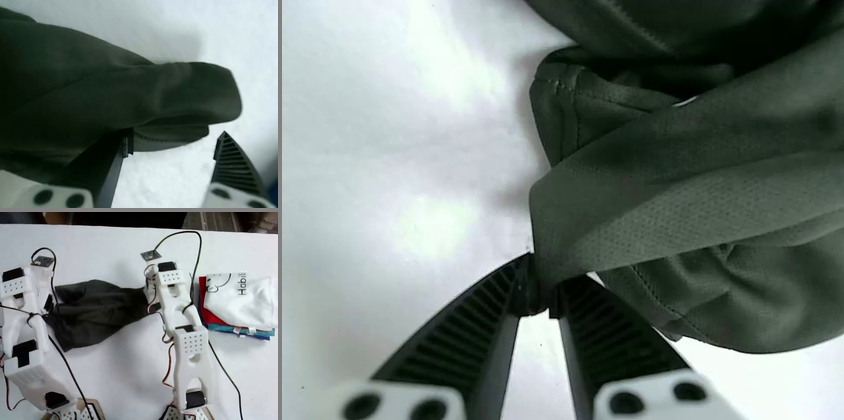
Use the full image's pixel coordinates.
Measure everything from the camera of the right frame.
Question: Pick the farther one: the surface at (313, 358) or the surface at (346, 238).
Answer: The surface at (313, 358).

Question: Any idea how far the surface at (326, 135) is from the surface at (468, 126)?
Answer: 5.6 cm.

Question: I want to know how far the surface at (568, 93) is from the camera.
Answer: 14.1 cm.

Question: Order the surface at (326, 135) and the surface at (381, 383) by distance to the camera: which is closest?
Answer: The surface at (381, 383).

